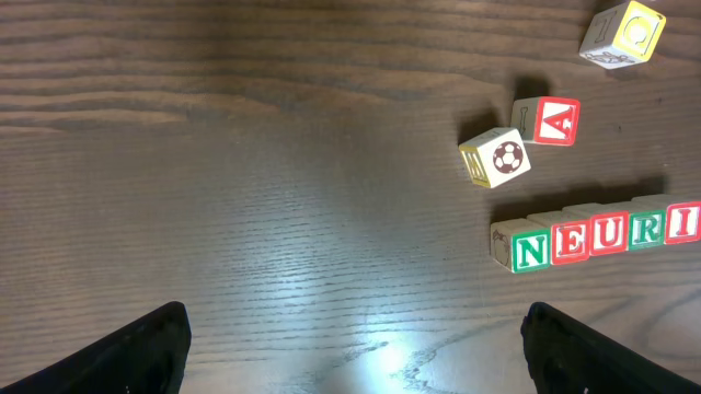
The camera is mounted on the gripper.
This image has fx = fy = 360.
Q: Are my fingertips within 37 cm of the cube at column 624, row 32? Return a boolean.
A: true
